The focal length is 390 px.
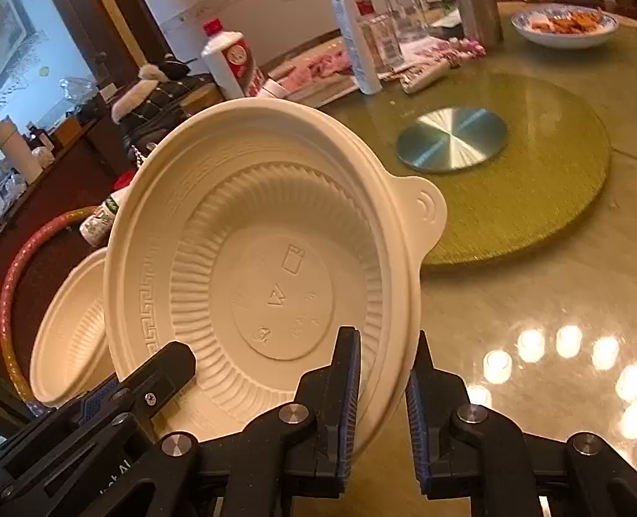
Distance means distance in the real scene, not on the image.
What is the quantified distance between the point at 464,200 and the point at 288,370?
8.91 inches

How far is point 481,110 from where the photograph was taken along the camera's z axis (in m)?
0.383

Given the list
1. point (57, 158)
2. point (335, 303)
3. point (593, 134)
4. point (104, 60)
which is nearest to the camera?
point (335, 303)

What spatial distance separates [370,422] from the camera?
0.332 feet

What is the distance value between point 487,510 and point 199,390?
14.5cm

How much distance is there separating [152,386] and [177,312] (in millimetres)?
47

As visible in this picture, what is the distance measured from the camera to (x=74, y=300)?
0.317m

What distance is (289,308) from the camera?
0.168 meters

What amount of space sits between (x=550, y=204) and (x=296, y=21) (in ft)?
5.697

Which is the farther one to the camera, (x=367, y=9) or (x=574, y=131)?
(x=367, y=9)

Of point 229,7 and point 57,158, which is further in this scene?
point 229,7

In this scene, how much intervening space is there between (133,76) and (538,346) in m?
1.867

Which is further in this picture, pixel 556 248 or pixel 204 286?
pixel 556 248

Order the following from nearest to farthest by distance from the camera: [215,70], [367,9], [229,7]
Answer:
1. [367,9]
2. [215,70]
3. [229,7]

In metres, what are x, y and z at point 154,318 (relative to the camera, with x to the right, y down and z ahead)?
(-0.081, 0.030, 0.175)

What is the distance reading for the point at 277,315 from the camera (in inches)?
6.74

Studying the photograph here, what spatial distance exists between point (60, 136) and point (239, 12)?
105.1 centimetres

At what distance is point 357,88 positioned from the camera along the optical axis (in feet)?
1.787

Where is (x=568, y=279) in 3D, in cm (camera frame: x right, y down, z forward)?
(18.6, 1.8, 24.4)

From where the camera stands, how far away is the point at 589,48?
42.2cm

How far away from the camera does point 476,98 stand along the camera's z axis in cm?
40.8

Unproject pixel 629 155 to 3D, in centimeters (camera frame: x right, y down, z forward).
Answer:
(30.9, -10.2, 28.1)

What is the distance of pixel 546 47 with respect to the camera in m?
0.455
